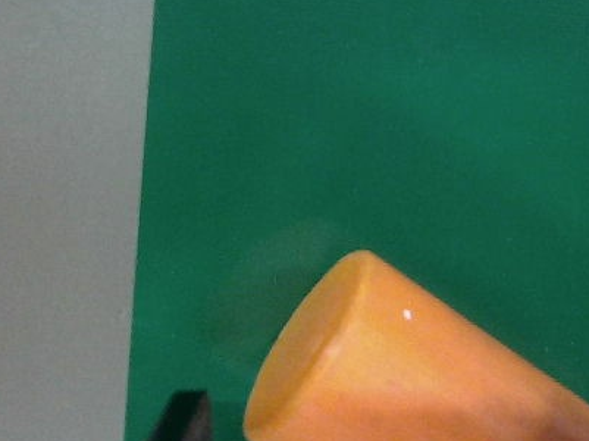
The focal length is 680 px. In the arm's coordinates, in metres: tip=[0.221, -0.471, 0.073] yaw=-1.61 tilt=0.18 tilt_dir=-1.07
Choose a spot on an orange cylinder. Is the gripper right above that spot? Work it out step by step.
Orange cylinder: pixel (387, 399)
Where the gripper would land: (413, 402)
Offset right in the image ≈ -0.011 m
Offset up in the image ≈ 0.012 m
Image right, in the arm's axes = (cos(yaw), sin(yaw)) = (cos(-1.61), sin(-1.61)) = (-0.039, -0.999)
Image up, in the arm's axes = (-sin(yaw), cos(yaw)) = (0.999, -0.039)
Move = offset right · image right + offset up · image up = -0.011 · (-0.039, -0.999) + 0.012 · (0.999, -0.039) = (0.012, 0.011) m
Goal = tip + move = (0.221, -0.471) + (0.012, 0.011) = (0.233, -0.460) m
Length of the move = √(0.012² + 0.011²) = 0.016 m
Lined up (within 0.02 m)? 0.016 < 0.02, so yes
